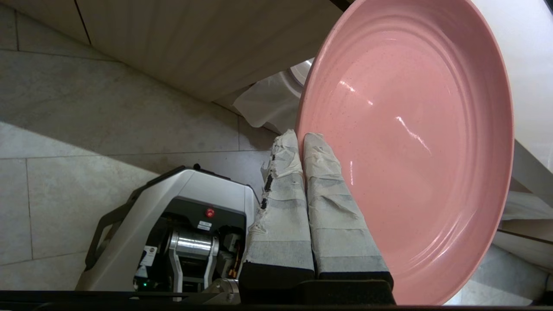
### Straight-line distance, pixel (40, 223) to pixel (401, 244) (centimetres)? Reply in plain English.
Around 111 centimeters, point to point.

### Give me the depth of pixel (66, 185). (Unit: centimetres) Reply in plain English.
About 92 centimeters.

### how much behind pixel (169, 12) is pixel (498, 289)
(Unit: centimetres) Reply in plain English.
Just about 174 centimeters.

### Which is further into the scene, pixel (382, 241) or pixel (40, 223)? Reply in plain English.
It would be pixel (40, 223).

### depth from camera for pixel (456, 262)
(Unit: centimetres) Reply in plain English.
Looks like 19 centimeters.

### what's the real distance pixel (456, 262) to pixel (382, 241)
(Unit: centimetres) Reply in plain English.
Around 6 centimeters, point to point.

